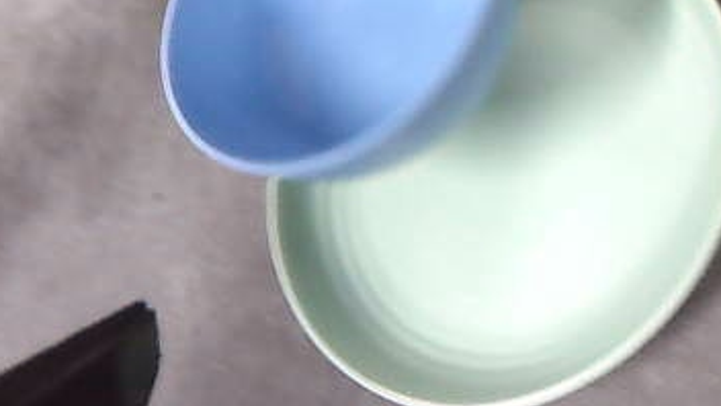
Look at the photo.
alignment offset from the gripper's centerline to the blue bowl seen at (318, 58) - Left 0.071 metres, down 0.043 metres.
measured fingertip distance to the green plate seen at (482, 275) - 0.235 metres.
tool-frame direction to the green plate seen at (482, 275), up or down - Down.
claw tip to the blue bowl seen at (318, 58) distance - 0.260 metres.
